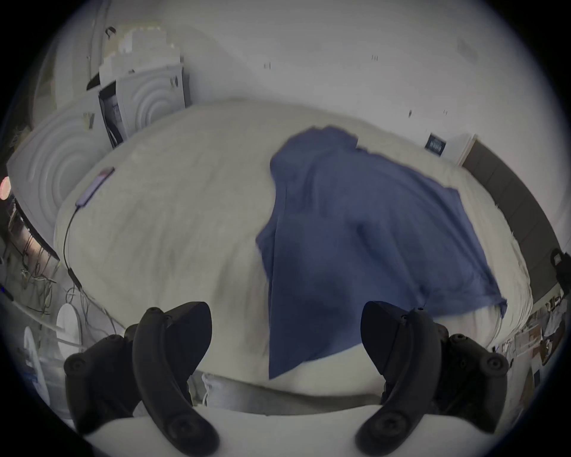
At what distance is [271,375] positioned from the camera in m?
0.128

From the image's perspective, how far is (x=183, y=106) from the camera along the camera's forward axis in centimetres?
86.5

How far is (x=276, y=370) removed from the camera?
0.431 feet

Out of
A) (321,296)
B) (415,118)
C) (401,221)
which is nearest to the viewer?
(321,296)

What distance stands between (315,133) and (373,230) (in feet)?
1.223

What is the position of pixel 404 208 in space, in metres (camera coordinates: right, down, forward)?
(0.247, -0.043, 0.295)

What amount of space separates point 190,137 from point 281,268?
0.486 m

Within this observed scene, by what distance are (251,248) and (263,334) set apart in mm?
107

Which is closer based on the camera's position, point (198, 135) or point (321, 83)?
point (198, 135)

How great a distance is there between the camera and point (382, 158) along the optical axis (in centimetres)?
42.0

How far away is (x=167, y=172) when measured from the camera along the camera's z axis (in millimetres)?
304

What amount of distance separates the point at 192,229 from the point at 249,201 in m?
0.099

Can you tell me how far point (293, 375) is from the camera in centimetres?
13.2

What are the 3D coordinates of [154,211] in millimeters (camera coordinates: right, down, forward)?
(-228, -30, 236)

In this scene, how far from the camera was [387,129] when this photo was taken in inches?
35.09

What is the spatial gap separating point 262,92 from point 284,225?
112.3cm

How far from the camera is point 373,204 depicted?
0.287 metres

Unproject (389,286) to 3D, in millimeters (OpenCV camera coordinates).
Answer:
(145, 81, 199)

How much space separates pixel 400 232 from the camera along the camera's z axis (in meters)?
0.256

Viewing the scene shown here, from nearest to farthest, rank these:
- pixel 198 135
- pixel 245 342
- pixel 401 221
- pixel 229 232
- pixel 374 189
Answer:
pixel 245 342 < pixel 229 232 < pixel 401 221 < pixel 374 189 < pixel 198 135

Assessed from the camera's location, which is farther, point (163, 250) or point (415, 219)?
point (415, 219)

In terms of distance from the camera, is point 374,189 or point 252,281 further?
point 374,189

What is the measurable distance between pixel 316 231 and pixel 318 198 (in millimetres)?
69
